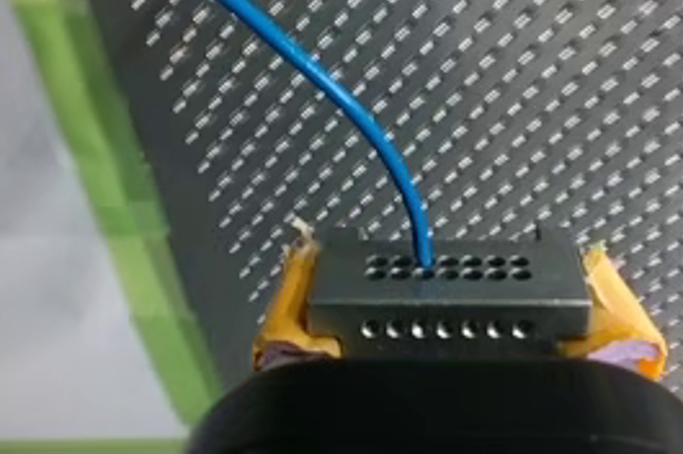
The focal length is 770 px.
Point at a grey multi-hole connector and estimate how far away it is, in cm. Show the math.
Position in the image: (498, 303)
Edges: (310, 294), (588, 294)
Size in the image = 588 - 310 = 278 px
Physical size ≈ 4.1 cm
Depth = focal length * physical size / size in the image = 770 * 4.1 / 278 = 11.4 cm
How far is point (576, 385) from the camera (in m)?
0.081
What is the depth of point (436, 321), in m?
0.112
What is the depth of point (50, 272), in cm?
50.4
